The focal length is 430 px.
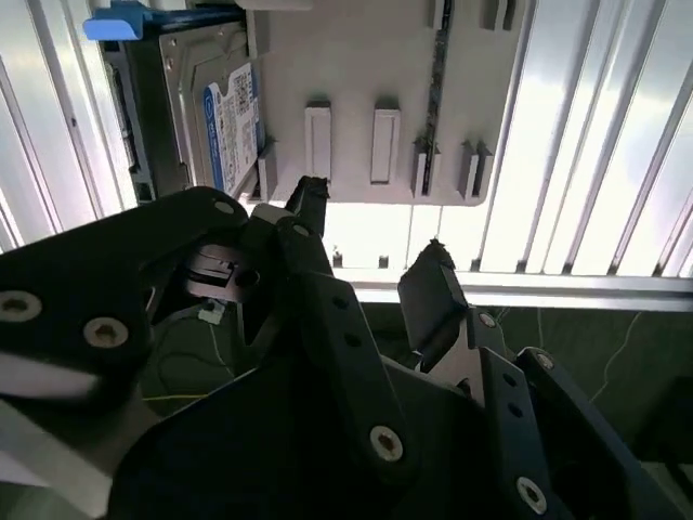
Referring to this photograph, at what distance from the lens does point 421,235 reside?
1.174ft

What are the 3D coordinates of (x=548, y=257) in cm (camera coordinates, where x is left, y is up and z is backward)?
(-17.3, 0.1, -36.4)

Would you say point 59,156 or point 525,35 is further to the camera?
point 59,156

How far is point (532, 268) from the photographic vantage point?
14.55 inches

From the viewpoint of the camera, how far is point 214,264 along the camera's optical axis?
0.101 m

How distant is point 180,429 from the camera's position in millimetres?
60

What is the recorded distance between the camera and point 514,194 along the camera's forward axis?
13.22 inches

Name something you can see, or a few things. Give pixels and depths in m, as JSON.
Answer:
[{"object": "grey fixture", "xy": [357, 65], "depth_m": 0.282}, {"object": "ribbed metal table", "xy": [606, 130], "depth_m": 0.307}, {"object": "labelled disk", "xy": [222, 120], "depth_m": 0.210}]

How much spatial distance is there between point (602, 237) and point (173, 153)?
1.102 feet

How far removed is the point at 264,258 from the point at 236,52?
0.547 feet

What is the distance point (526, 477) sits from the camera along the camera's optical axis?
70 mm

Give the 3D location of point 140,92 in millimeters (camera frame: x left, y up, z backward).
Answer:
(74, 60, -154)

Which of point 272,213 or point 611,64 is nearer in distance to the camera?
point 272,213

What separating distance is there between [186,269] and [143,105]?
0.092 meters

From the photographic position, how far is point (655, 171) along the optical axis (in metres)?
0.321

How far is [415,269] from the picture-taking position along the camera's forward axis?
0.498ft

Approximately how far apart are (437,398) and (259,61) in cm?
26.0
